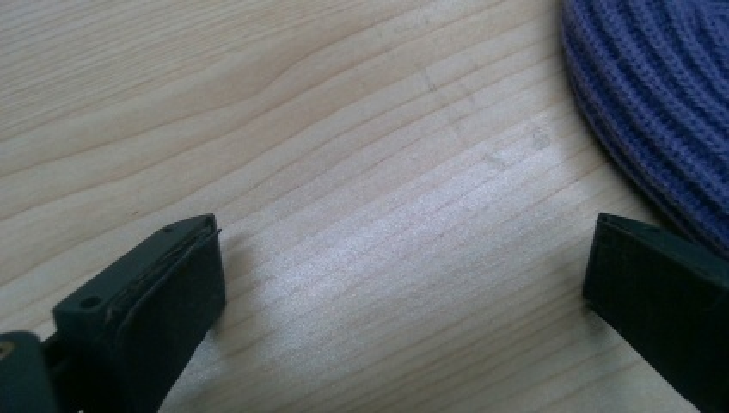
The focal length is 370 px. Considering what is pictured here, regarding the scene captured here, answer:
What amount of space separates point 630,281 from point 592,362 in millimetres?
34

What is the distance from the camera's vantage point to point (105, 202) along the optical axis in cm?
10.9

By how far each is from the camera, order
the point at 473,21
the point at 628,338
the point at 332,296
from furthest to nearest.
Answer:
the point at 473,21, the point at 332,296, the point at 628,338

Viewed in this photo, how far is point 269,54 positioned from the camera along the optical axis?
12.3 centimetres

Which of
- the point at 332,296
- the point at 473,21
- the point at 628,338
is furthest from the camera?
the point at 473,21

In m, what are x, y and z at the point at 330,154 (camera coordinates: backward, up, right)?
(-0.113, 0.016, -0.010)

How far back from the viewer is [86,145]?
0.372ft

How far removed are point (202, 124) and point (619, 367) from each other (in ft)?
0.443

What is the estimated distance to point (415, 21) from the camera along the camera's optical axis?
127 mm

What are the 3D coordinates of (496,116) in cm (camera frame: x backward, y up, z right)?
(-11.5, 2.8, 4.1)

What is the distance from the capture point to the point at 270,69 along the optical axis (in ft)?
0.397

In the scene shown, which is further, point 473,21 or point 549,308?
point 473,21

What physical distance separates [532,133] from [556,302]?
0.050m

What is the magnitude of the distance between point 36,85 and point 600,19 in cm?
17.5

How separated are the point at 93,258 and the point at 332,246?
0.067 meters

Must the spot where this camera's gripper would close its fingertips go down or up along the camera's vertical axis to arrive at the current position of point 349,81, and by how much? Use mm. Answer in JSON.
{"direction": "up", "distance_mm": 47}

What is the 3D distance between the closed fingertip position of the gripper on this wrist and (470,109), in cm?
4.4

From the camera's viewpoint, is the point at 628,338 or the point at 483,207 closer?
the point at 628,338

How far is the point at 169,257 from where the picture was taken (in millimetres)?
69

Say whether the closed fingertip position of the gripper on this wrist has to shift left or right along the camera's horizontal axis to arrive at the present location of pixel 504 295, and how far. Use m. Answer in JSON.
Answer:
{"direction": "right", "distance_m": 0.028}

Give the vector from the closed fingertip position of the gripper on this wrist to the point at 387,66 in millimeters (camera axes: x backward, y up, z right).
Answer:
(-7, 53, -2)

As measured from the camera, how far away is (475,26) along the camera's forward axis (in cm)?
12.6

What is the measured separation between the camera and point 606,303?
0.082m

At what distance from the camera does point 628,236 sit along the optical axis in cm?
7.3

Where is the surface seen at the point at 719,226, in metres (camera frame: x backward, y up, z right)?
(-0.091, -0.005, 0.087)

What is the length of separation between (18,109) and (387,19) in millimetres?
123

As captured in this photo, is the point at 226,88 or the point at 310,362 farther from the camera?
the point at 226,88
